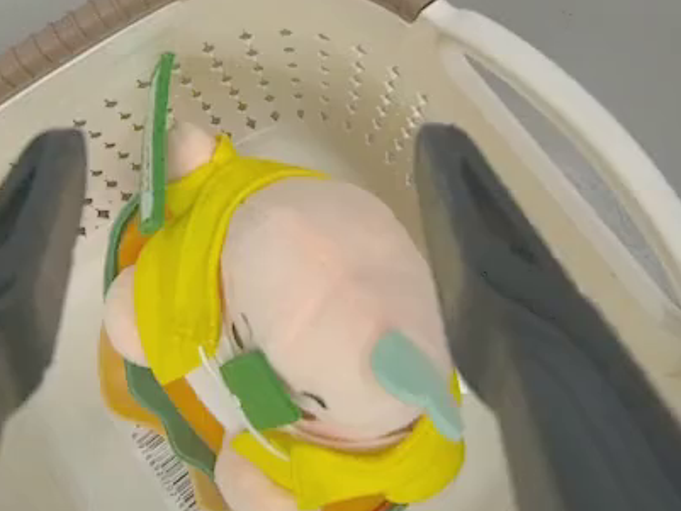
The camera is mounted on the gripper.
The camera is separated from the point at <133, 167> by 29.7 cm.
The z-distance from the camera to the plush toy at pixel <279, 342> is 23.0 cm.
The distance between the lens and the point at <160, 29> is 23.2 cm.
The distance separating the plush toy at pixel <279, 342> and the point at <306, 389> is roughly 1.4 cm.
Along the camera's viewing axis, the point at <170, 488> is 36.3 cm out.
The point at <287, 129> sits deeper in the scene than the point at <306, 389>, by 7.4 cm.
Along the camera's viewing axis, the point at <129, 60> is 23.8 cm out.
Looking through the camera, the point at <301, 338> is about 22.7 cm away.
